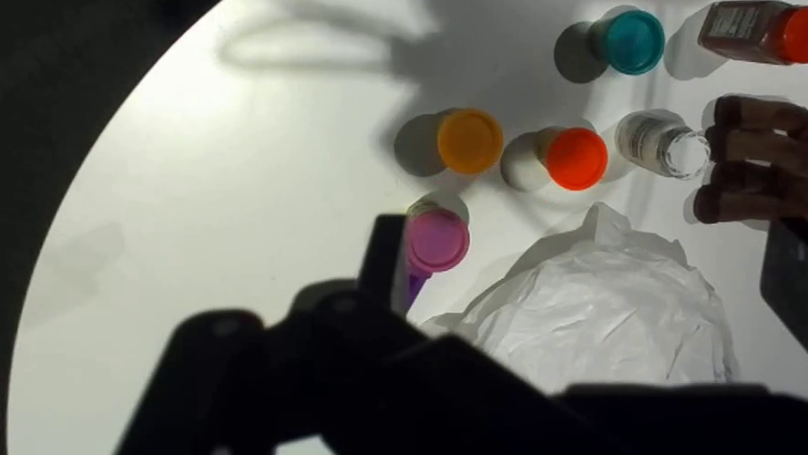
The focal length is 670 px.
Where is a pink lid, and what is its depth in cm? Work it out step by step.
Pixel: (434, 236)
Opposite edges: (433, 210), (441, 271)
Apparent size = √((441 - 433)² + (271 - 210)²) = 62 px
True size ≈ 4.9 cm
Distance from the camera = focal length · true size / apparent size = 670 · 4.9 / 62 = 53.0 cm
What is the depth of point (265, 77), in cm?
51.9
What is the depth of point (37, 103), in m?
1.125
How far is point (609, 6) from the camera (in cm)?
57.2
